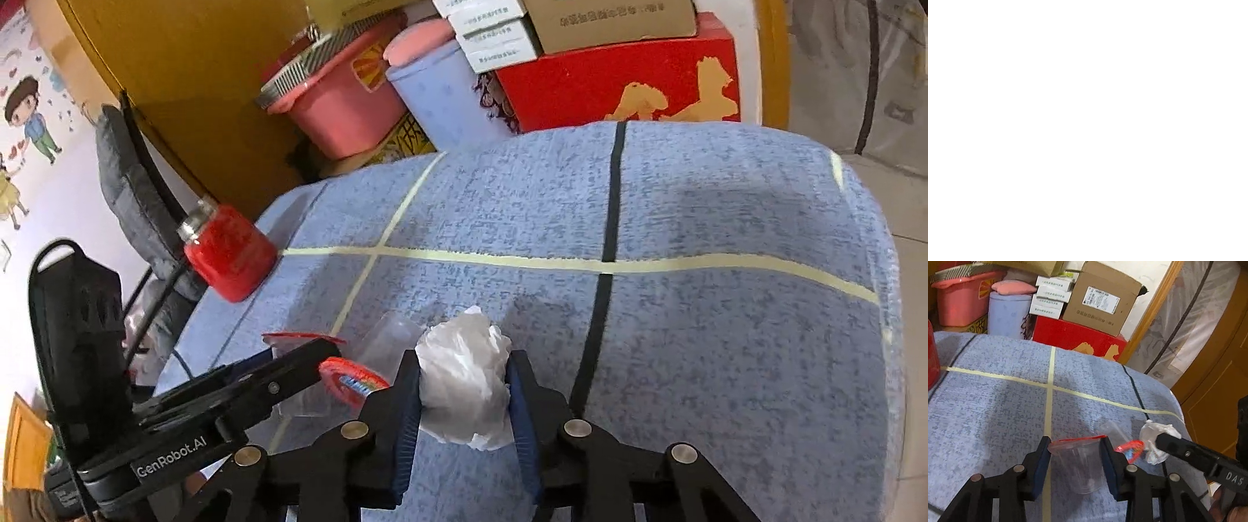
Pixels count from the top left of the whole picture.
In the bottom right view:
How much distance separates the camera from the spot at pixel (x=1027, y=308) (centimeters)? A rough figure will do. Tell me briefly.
47 cm or so.
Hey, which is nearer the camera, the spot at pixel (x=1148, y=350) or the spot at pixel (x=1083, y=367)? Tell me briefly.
the spot at pixel (x=1083, y=367)
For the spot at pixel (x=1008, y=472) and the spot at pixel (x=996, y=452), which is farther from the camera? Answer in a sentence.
That would be the spot at pixel (x=996, y=452).
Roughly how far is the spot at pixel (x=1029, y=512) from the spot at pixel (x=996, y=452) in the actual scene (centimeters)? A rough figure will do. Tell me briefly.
Roughly 6 cm.
